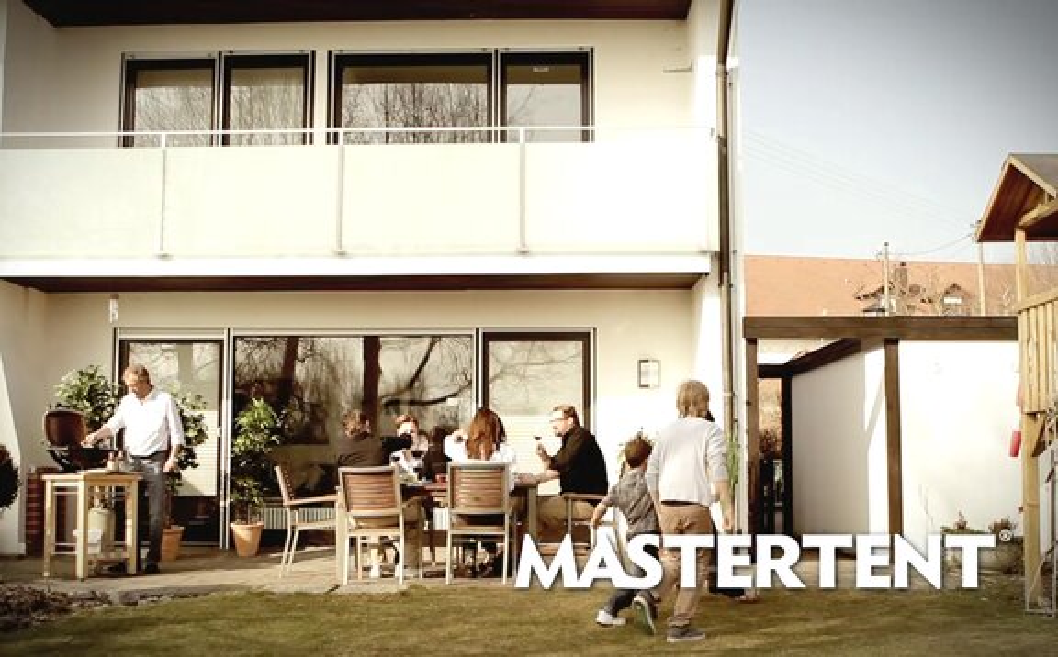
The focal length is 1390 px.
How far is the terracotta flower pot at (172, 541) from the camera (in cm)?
1277.3
